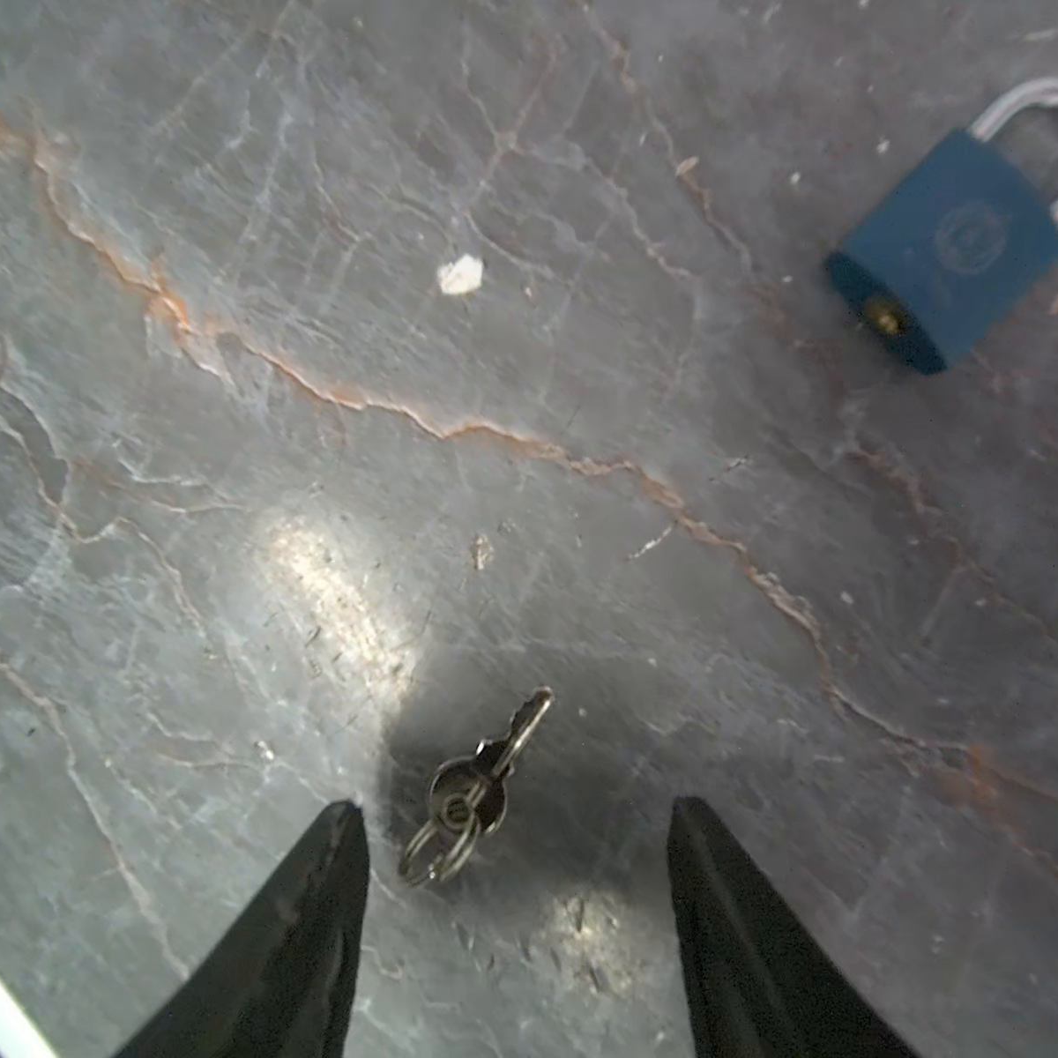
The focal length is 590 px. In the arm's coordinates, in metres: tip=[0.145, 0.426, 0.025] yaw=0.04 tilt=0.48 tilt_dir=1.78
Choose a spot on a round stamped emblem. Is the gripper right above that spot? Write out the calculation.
Round stamped emblem: at (967, 241)
Spot straight below the gripper: (517, 805)
Error right in the image ≈ 0.070 m
Error up in the image ≈ 0.087 m
Image right, in the arm's axes = (cos(yaw), sin(yaw)) = (cos(0.04), sin(0.04)) = (0.999, 0.040)
Image up, in the arm's axes = (-sin(yaw), cos(yaw)) = (-0.040, 0.999)
Move = error right * image right + error up * image up = 0.070 * (0.999, 0.040) + 0.087 * (-0.040, 0.999) = (0.066, 0.090) m
Goal = tip + move = (0.145, 0.426) + (0.066, 0.090) = (0.211, 0.516) m
Distance to move = sqrt(0.066^2 + 0.090^2) = 0.112 m
Lined up (within 0.02 m)? 0.112 >= 0.02, so no
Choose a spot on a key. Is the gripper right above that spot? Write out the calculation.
Key: at (478, 792)
Spot straight below the gripper: (517, 805)
Error right in the image ≈ -0.007 m
Error up in the image ≈ 0.002 m
Image right, in the arm's axes = (cos(yaw), sin(yaw)) = (cos(0.04), sin(0.04)) = (0.999, 0.040)
Image up, in the arm's axes = (-sin(yaw), cos(yaw)) = (-0.040, 0.999)
Move = error right * image right + error up * image up = -0.007 * (0.999, 0.040) + 0.002 * (-0.040, 0.999) = (-0.007, 0.002) m
Goal = tip + move = (0.145, 0.426) + (-0.007, 0.002) = (0.138, 0.428) m
Distance to move = sqrt((-0.007)^2 + 0.002^2) = 0.007 m
Lined up (within 0.02 m)? 0.007 < 0.02, so yes
